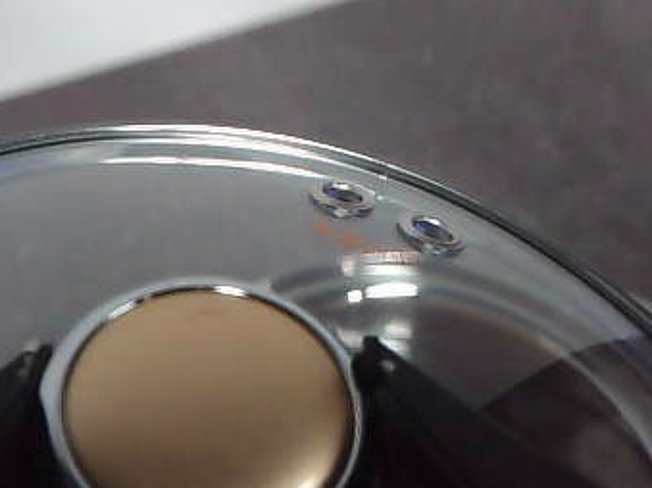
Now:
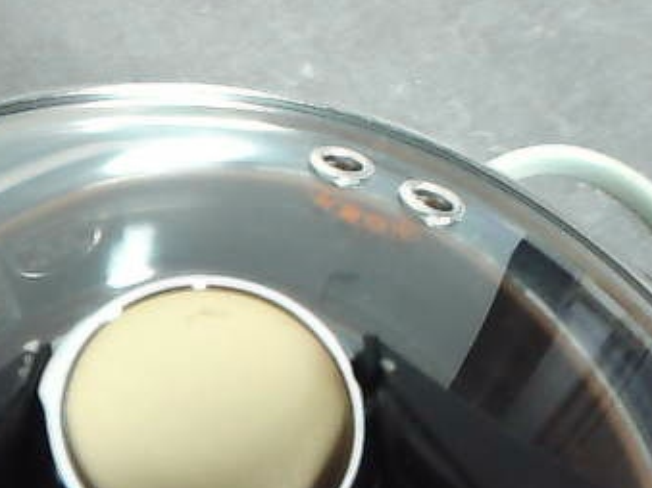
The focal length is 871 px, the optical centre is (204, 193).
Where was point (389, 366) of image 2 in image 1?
on the gripper
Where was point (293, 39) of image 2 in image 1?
hidden
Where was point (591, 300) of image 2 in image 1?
[604, 348]
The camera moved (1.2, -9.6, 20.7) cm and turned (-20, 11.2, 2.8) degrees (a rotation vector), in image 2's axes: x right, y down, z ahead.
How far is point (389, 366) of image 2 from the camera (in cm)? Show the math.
Same point in image 1: it moves with the camera, so can't triangulate
Depth by eye: about 11.7 cm
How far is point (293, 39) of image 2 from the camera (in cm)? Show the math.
Same point in image 1: hidden, so can't triangulate
Depth by eye: about 41.7 cm
